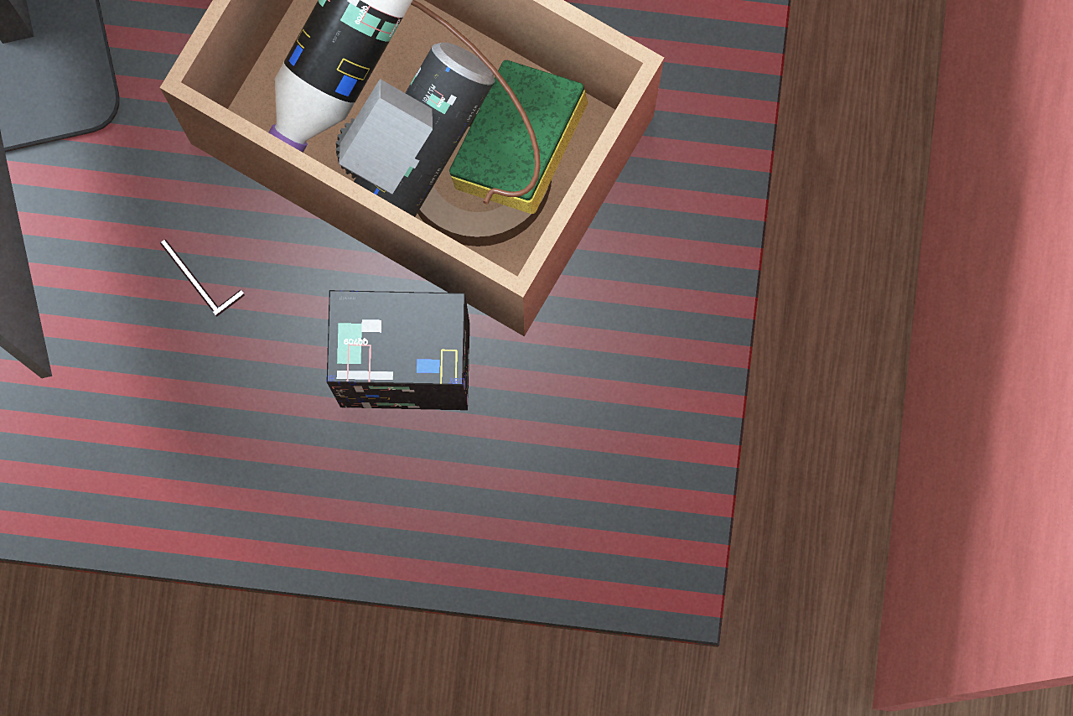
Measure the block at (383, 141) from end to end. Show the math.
Physical size ≈ 7.1 cm
Opposite edges: (361, 177), (411, 96)
Size in pixels = √((411 - 361)² + (177 - 96)²) = 95 px
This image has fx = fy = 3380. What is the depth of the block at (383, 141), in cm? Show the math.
Depth = focal length · physical size / size in pixels = 3380 · 7.1 / 95 = 252.6 cm
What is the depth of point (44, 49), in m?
2.62
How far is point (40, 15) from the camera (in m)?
2.63
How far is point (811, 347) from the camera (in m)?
3.49
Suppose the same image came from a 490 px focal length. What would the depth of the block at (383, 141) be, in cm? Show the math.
Depth = focal length · physical size / size in pixels = 490 · 7.1 / 95 = 36.6 cm
